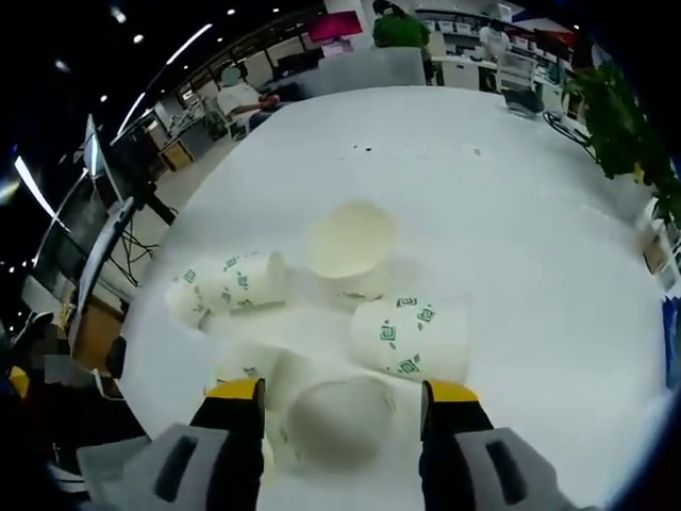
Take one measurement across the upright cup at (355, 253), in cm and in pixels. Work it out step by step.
True size ~ 6.8 cm
Opposite edges: (322, 280), (393, 223)
Apparent size = sqrt((393 - 322)**2 + (280 - 223)**2) = 91 px
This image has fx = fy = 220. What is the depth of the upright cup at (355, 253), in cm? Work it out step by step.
Depth = focal length * true size / apparent size = 220 * 6.8 / 91 = 16.4 cm
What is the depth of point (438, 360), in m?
0.13
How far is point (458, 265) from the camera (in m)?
0.21
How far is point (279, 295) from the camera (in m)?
0.23
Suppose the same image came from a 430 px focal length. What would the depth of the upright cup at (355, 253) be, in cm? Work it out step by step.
Depth = focal length * true size / apparent size = 430 * 6.8 / 91 = 32.1 cm
